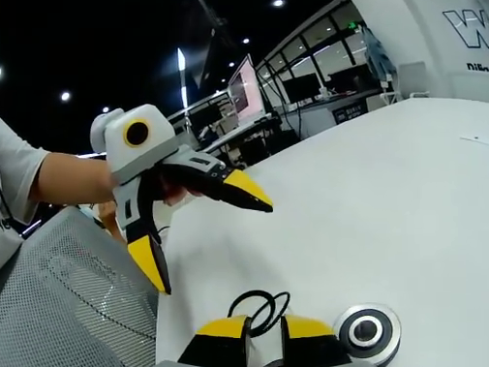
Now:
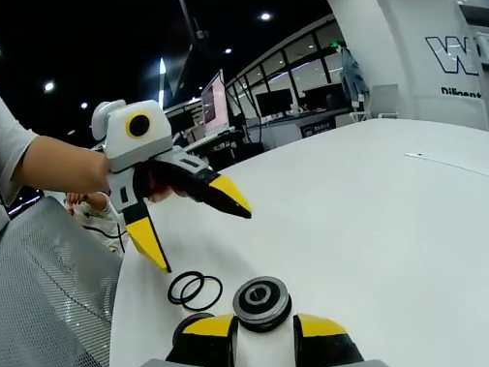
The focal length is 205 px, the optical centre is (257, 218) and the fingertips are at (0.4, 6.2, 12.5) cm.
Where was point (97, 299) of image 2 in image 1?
[133, 315]
